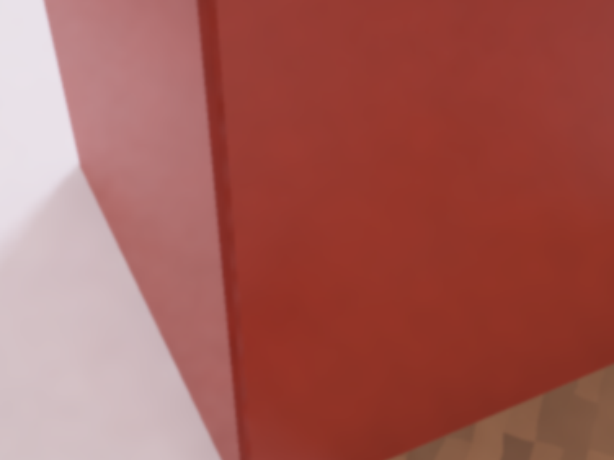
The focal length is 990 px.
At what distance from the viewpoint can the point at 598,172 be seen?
42.7 centimetres

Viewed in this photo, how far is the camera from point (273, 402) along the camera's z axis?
0.434 m

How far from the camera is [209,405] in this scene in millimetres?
496

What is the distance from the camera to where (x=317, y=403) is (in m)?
0.450

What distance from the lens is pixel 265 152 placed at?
0.336 m

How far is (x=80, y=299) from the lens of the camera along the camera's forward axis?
23.58 inches

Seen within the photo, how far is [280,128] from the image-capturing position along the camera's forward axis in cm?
33.1
